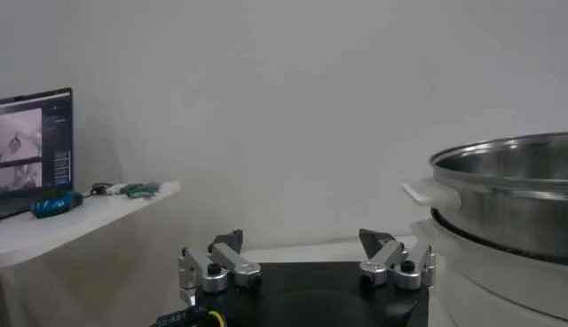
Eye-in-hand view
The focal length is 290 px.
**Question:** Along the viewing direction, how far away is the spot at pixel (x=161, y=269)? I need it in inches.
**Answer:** 31.5 inches

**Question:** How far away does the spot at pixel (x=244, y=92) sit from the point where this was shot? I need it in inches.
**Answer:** 26.7 inches

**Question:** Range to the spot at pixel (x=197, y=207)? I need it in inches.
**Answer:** 29.5 inches

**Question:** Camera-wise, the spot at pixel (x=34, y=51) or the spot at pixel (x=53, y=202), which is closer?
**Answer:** the spot at pixel (x=53, y=202)

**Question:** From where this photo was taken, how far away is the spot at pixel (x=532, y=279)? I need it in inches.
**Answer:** 10.4 inches

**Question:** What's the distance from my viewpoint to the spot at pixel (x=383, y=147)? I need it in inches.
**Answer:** 25.7 inches

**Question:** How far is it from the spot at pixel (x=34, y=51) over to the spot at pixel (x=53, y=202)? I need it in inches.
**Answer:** 20.1 inches

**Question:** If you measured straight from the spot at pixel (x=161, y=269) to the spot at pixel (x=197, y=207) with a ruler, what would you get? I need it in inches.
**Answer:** 8.6 inches

